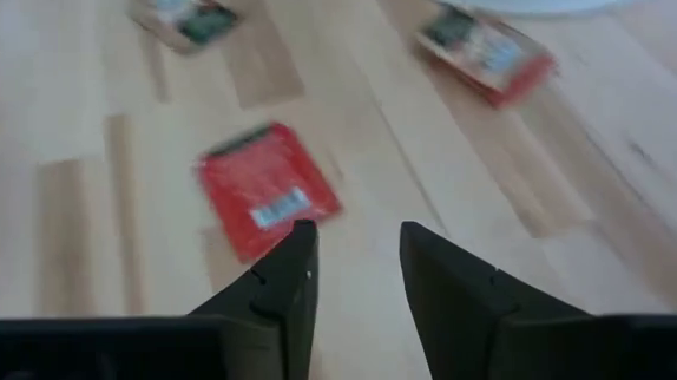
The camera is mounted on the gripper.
In camera coordinates, the red sachet has a depth of 8.8 inches.
The lateral move that lines the hand up with the red sachet is 1.7 inches to the left.
